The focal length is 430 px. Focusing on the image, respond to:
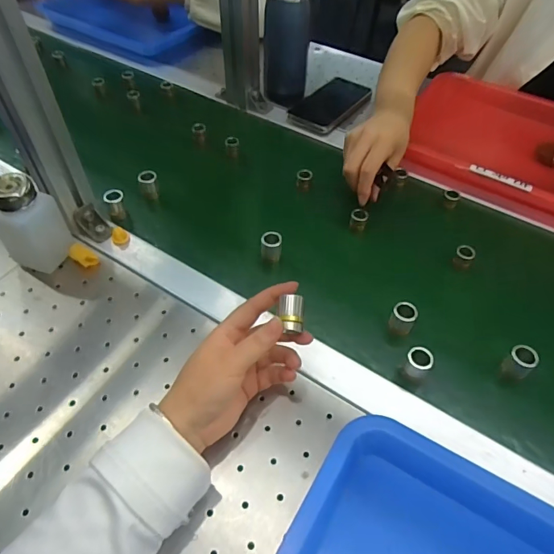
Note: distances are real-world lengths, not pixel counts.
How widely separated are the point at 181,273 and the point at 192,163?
238 mm

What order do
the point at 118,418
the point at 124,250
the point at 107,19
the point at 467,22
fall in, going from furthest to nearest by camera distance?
the point at 107,19 → the point at 467,22 → the point at 124,250 → the point at 118,418

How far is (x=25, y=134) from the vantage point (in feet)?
1.338

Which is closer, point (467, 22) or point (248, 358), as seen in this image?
point (248, 358)

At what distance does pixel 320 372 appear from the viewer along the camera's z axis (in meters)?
0.407

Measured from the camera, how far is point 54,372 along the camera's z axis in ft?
1.323

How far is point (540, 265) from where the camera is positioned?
0.496 meters

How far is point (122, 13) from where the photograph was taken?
892 millimetres

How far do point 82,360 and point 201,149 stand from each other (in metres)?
0.386

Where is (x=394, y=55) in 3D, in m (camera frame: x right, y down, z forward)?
(0.168, -0.317, 0.620)

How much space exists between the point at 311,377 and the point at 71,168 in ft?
1.091

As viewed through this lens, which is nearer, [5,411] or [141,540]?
[141,540]

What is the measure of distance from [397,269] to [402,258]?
16mm

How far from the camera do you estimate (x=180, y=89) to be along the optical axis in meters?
0.702

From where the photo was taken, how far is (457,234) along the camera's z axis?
52.9cm

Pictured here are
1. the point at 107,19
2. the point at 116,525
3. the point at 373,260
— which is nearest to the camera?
the point at 116,525

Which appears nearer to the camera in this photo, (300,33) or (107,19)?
(300,33)

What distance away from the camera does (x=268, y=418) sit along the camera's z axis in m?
0.380

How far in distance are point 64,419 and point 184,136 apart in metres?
0.458

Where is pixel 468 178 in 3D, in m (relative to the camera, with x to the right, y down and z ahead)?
(0.244, -0.126, 0.553)

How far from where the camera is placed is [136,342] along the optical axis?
0.426 meters

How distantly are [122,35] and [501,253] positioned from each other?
79.3 centimetres

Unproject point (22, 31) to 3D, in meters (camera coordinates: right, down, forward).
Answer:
(-0.212, -0.204, 0.361)
